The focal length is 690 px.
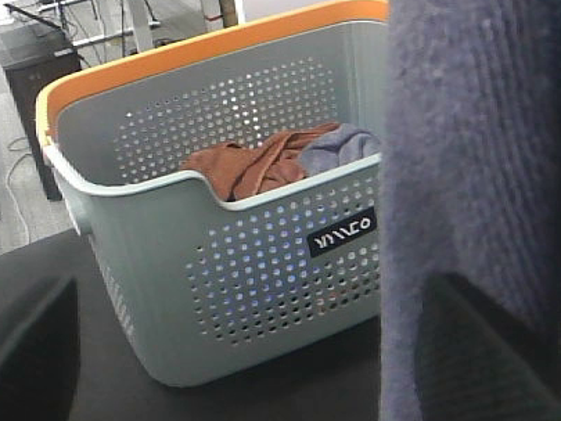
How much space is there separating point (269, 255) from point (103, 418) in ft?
0.581

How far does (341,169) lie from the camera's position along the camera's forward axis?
51.4cm

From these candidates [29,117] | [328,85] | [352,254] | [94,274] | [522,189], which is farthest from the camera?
[29,117]

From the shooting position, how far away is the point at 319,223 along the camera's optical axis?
20.39 inches

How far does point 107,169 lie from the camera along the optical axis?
0.684m

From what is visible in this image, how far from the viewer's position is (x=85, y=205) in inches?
18.66

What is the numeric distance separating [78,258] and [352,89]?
1.136ft

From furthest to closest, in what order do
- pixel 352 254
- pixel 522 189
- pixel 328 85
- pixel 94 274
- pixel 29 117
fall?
pixel 29 117 > pixel 328 85 > pixel 94 274 > pixel 352 254 > pixel 522 189

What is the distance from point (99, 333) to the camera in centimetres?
61.4

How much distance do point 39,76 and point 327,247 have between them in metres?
1.789

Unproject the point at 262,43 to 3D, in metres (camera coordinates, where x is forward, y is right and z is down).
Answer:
(0.714, -0.019, -0.175)

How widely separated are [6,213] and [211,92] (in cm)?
173.2

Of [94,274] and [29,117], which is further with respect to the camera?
[29,117]

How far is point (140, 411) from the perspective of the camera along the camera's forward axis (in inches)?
21.11

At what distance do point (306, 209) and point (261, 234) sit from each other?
3.8 centimetres

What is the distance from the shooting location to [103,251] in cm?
49.5

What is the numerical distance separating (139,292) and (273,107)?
32.0cm

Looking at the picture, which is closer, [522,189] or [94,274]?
[522,189]

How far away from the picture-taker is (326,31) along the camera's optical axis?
28.88 inches

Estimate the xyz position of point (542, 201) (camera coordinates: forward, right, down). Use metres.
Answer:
(0.108, 0.040, -0.002)

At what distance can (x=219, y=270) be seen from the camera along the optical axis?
50.3 cm

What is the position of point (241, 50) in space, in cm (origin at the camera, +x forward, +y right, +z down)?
(70.7, -4.0, -16.6)

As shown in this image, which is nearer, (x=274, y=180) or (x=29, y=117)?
(x=274, y=180)
